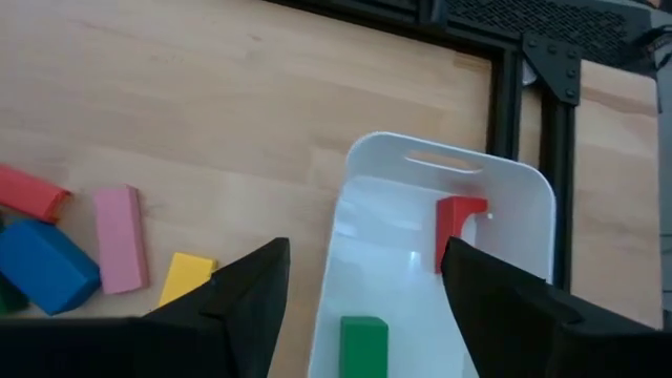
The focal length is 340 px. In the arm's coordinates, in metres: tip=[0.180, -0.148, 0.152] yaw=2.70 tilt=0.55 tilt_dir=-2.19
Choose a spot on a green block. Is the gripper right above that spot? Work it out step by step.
Green block: at (363, 341)
Where the gripper would land: (329, 251)
Gap right in the picture ~ 0.021 m
Gap up in the picture ~ -0.062 m
Picture right, in the arm's axes = (cos(yaw), sin(yaw)) = (cos(2.70), sin(2.70)) = (-0.904, 0.427)
Picture up, in the arm's axes = (-sin(yaw), cos(yaw)) = (-0.427, -0.904)
Move = gap right * picture right + gap up * picture up = 0.021 * (-0.904, 0.427) + (-0.062) * (-0.427, -0.904) = (0.007, 0.065) m
Target = tip + move = (0.180, -0.148) + (0.007, 0.065) = (0.187, -0.083) m
Length of the move = sqrt(0.007**2 + 0.065**2) = 0.065 m
Lined up (within 0.02 m)? 0.065 >= 0.02, so no
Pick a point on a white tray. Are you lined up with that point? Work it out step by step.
White tray: at (394, 252)
Where the gripper would land: (329, 251)
Gap right in the picture ~ 0.054 m
Gap up in the picture ~ -0.001 m
Picture right, in the arm's axes = (cos(yaw), sin(yaw)) = (cos(2.70), sin(2.70)) = (-0.904, 0.427)
Picture up, in the arm's axes = (-sin(yaw), cos(yaw)) = (-0.427, -0.904)
Move = gap right * picture right + gap up * picture up = 0.054 * (-0.904, 0.427) + (-0.001) * (-0.427, -0.904) = (-0.048, 0.024) m
Target = tip + move = (0.180, -0.148) + (-0.048, 0.024) = (0.132, -0.124) m
Length of the move = sqrt((-0.048)**2 + 0.024**2) = 0.054 m
Lined up (within 0.02 m)? 0.054 >= 0.02, so no
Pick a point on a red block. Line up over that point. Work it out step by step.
Red block: at (458, 226)
Where the gripper would land: (329, 251)
Gap right in the picture ~ 0.097 m
Gap up in the picture ~ 0.018 m
Picture right, in the arm's axes = (cos(yaw), sin(yaw)) = (cos(2.70), sin(2.70)) = (-0.904, 0.427)
Picture up, in the arm's axes = (-sin(yaw), cos(yaw)) = (-0.427, -0.904)
Move = gap right * picture right + gap up * picture up = 0.097 * (-0.904, 0.427) + 0.018 * (-0.427, -0.904) = (-0.095, 0.025) m
Target = tip + move = (0.180, -0.148) + (-0.095, 0.025) = (0.085, -0.123) m
Length of the move = sqrt((-0.095)**2 + 0.025**2) = 0.098 m
Lined up before the move (within 0.02 m)? 0.098 >= 0.02, so no
